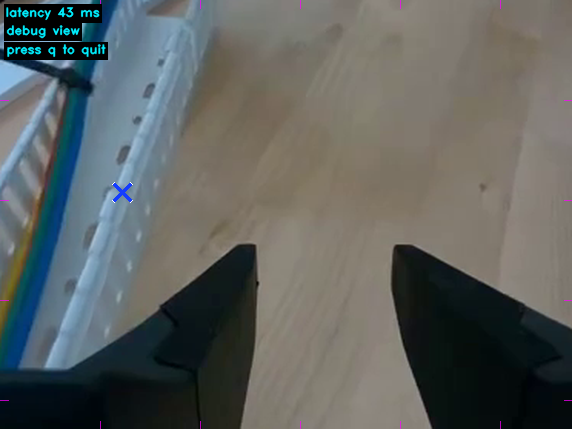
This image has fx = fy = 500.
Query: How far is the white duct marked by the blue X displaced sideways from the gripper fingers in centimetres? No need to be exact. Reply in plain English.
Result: That's 8 centimeters left.
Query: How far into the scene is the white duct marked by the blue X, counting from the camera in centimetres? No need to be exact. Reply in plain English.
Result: Roughly 20 centimeters from the viewpoint.
